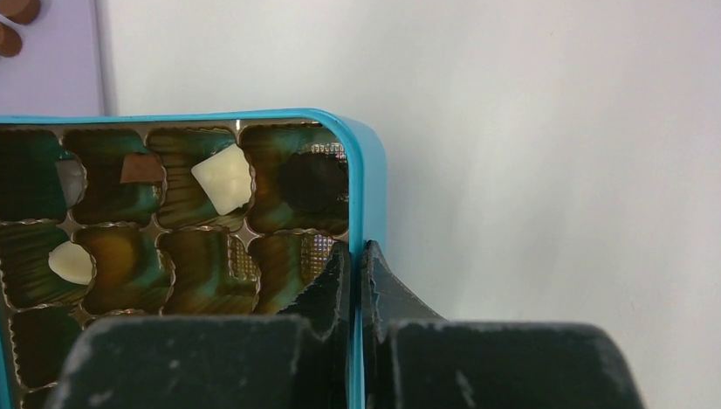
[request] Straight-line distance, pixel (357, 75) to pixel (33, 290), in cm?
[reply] Straight-line distance, pixel (357, 75) to pixel (33, 290): 25.1 cm.
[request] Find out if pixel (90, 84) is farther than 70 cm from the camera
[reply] no
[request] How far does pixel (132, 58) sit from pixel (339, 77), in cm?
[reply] A string stretched from pixel (339, 77) to pixel (132, 58) would measure 18.4 cm.
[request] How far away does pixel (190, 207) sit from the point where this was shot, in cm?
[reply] Pixel (190, 207) lies at roughly 18.7 cm from the camera.
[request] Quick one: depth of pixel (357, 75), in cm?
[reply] Pixel (357, 75) lies at roughly 31.3 cm from the camera.
